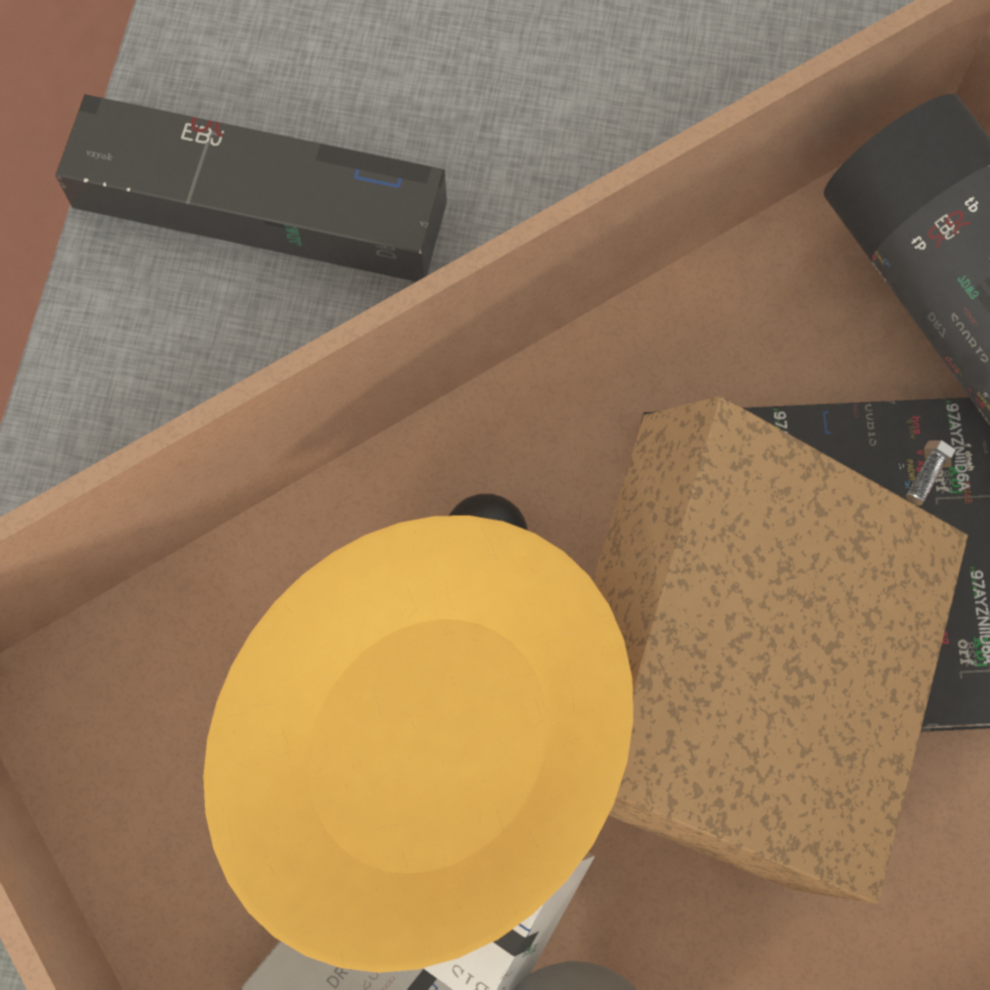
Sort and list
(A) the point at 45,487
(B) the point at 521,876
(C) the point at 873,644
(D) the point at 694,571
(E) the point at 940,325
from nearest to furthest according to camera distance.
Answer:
1. (B) the point at 521,876
2. (D) the point at 694,571
3. (C) the point at 873,644
4. (E) the point at 940,325
5. (A) the point at 45,487

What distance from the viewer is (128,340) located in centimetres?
81.1

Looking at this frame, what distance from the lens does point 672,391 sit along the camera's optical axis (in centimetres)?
79.8

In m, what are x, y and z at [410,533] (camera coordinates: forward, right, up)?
(0.670, -0.035, -0.016)

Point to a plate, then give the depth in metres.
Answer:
(418, 743), 0.639 metres

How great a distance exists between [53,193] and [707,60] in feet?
3.129

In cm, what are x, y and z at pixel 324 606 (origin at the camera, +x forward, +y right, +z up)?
(67.6, -7.2, -4.7)

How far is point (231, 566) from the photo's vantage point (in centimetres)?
77.1

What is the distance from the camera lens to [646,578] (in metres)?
0.640

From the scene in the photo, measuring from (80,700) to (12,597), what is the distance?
0.224 ft

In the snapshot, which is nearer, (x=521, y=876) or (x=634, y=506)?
(x=521, y=876)

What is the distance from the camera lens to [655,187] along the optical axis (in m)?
0.723

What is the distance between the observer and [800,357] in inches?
31.64

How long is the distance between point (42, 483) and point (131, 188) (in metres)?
0.152

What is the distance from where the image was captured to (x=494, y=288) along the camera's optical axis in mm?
718

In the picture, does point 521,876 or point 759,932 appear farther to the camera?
point 759,932

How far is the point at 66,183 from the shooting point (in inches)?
31.75

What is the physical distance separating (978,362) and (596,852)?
281mm
